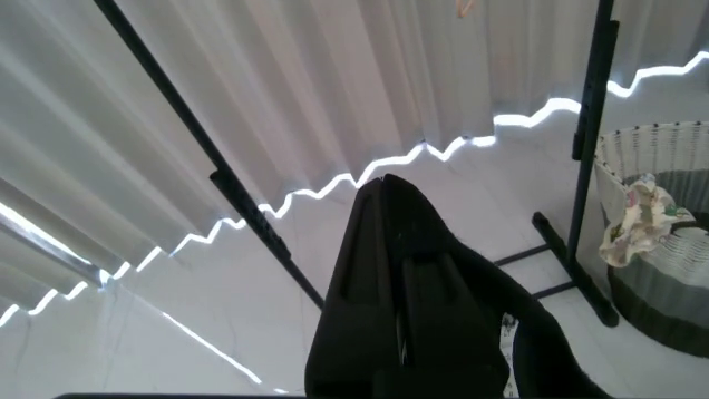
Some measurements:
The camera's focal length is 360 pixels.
<question>From the camera, how far is the spot at (605,265)?</question>
<answer>The camera is 41.5 in from the spot at (605,265).</answer>
<question>how far between the spot at (122,223) and the spot at (18,119)</question>
<answer>19.5 in</answer>
<question>35 in — is the spot at (644,240) closer than that to the camera? (yes/no)</question>
<answer>yes</answer>
<question>Would you say the spot at (188,87) lies more than 20 in from where the camera is? (yes/no)</question>
<answer>yes</answer>
<question>camera to the spot at (599,315) distance pls</question>
<answer>Close to 38.1 in.</answer>
